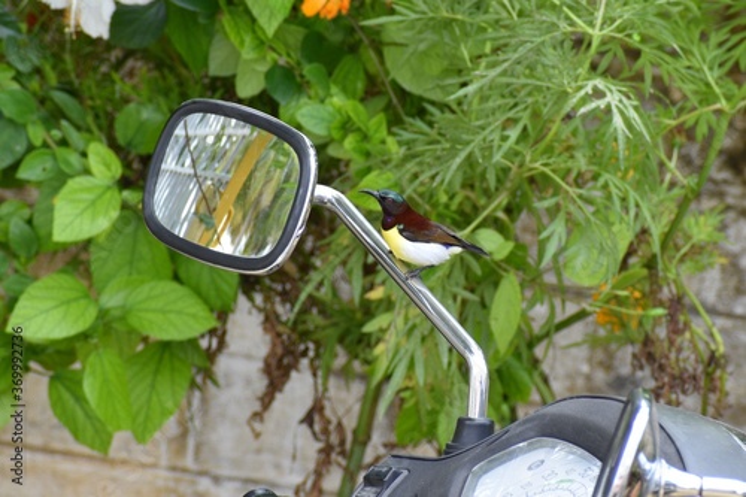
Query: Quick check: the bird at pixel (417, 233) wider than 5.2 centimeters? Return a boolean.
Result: false
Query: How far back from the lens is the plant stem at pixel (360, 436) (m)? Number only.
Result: 2.062
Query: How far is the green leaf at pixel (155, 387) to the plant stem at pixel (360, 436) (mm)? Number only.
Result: 281
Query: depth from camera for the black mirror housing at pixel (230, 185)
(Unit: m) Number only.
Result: 1.159
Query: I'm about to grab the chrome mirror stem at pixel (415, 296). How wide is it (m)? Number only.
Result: 0.011
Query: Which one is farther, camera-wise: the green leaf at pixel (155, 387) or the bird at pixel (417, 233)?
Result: green leaf
